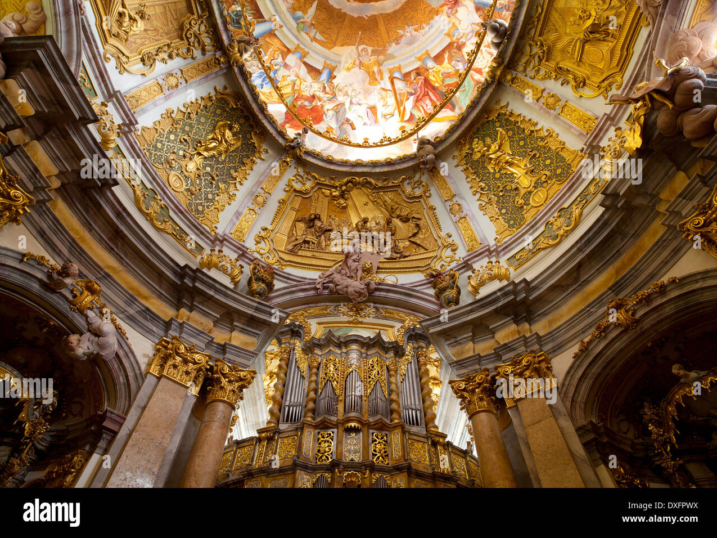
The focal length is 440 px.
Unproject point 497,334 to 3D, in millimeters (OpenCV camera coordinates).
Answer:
(2776, 1305, 8847)

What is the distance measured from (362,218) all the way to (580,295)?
7.36 m

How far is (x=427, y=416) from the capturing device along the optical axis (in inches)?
395

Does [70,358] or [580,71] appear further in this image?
[580,71]

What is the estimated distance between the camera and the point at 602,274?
304 inches

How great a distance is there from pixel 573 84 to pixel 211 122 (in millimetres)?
9335

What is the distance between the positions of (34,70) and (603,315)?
29.9 ft

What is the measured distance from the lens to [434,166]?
1370cm

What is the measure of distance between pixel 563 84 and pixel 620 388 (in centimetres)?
745

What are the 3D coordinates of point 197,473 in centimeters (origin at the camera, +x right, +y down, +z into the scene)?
(-244, 309, 676)

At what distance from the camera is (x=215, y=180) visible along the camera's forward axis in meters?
12.0

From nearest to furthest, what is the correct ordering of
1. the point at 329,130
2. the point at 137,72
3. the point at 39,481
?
the point at 39,481
the point at 137,72
the point at 329,130

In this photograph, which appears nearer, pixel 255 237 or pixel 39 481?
pixel 39 481

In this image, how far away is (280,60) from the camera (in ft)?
48.8

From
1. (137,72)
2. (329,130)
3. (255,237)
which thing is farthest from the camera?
(329,130)

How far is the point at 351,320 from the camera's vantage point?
12.2 m

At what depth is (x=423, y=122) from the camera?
1452cm

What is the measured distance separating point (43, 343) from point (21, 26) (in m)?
4.86

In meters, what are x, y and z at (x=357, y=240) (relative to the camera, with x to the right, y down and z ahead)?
(-0.03, -0.87, 13.36)

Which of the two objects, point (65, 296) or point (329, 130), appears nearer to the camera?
point (65, 296)

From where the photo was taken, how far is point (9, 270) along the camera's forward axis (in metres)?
5.91

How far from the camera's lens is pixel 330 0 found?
1591 centimetres

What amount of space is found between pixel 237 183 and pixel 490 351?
8215 millimetres
